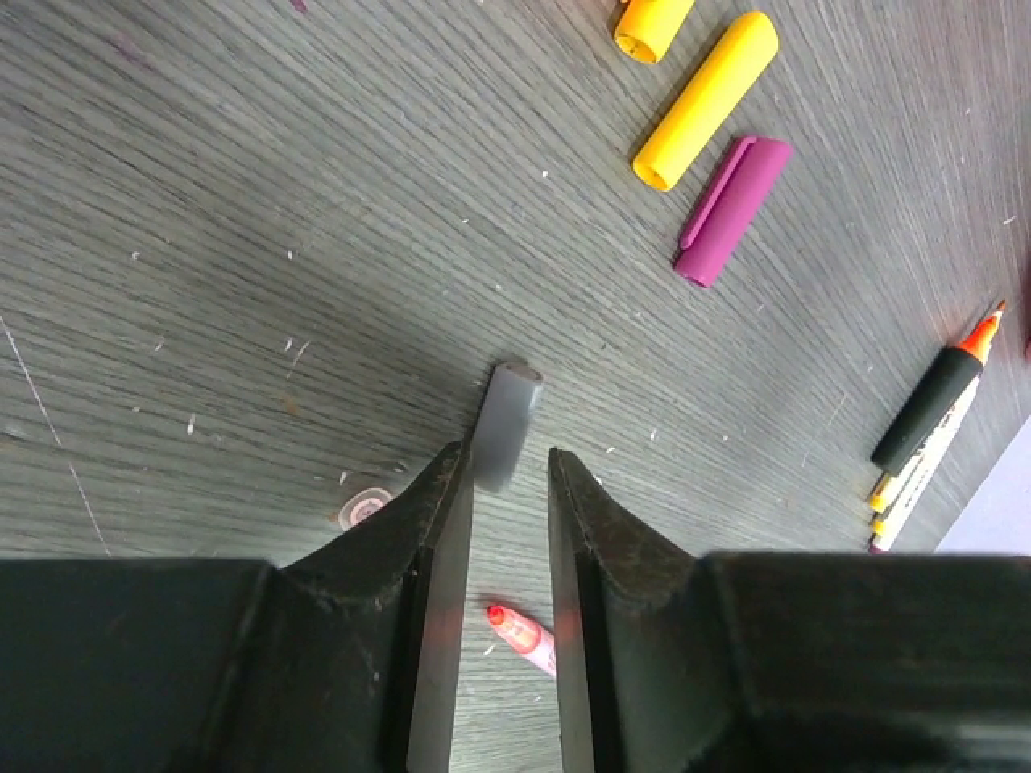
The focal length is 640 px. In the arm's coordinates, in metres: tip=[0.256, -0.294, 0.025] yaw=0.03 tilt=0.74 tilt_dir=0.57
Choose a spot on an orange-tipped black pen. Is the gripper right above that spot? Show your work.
Orange-tipped black pen: pixel (957, 366)
Going straight down, the gripper lands at: (495, 451)
Offset right in the picture ≈ 0.286 m
Offset up in the picture ≈ -0.062 m (as if seen from straight overhead; perspective puts the point's pixel above the landing spot)
Picture right, in the arm's axes = (cos(yaw), sin(yaw)) = (cos(0.03), sin(0.03)) = (1.000, 0.030)
Picture up, in the arm's axes = (-sin(yaw), cos(yaw)) = (-0.030, 1.000)
Move = offset right × picture right + offset up × picture up = 0.286 × (1.000, 0.030) + (-0.062) × (-0.030, 1.000) = (0.288, -0.053) m
Target = tip + move = (0.256, -0.294) + (0.288, -0.053) = (0.544, -0.347) m
Distance to move = √(0.288² + (-0.053)²) = 0.293 m
Lined up (within 0.02 m)? 0.293 ≥ 0.02, so no
